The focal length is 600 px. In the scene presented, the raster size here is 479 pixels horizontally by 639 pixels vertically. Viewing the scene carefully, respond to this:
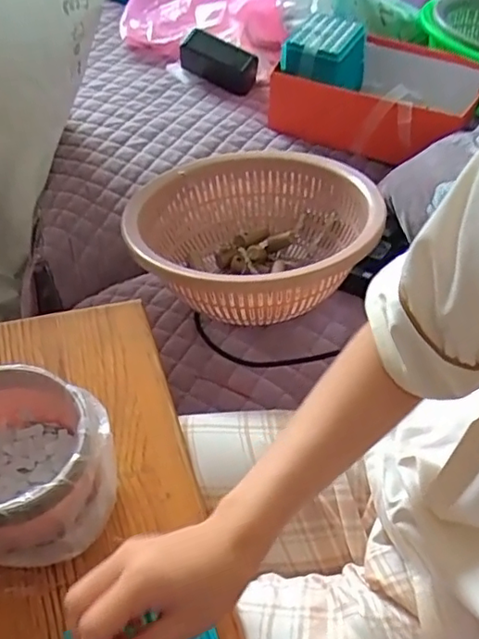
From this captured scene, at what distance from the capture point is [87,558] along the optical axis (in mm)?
431

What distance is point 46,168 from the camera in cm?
87.7

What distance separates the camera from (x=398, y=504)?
0.451 meters

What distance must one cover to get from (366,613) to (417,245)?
26.6cm

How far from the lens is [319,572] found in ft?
1.592

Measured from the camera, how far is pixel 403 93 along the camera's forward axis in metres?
0.840

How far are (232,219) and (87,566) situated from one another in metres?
0.505

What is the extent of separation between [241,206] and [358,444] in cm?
47.2

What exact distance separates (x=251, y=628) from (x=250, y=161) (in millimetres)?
544

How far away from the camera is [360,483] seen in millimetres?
498

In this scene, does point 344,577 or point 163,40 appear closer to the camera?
point 344,577

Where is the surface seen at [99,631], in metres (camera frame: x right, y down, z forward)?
(-0.075, 0.167, 0.309)

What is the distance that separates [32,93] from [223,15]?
408 millimetres

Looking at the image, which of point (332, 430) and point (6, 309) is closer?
point (332, 430)

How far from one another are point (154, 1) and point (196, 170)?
508 mm

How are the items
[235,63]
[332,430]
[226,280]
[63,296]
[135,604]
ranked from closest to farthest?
[135,604] < [332,430] < [226,280] < [63,296] < [235,63]

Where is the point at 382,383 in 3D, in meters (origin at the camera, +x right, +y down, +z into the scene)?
(0.098, 0.045, 0.410)

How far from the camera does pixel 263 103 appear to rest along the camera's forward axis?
989mm

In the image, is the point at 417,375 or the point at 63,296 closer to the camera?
the point at 417,375

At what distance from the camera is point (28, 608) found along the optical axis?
1.328ft

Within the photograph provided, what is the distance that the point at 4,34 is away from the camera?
709 mm

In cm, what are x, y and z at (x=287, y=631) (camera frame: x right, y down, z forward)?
(3.5, 22.4, 41.6)

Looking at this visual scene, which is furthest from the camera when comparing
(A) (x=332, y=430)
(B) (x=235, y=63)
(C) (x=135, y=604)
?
(B) (x=235, y=63)
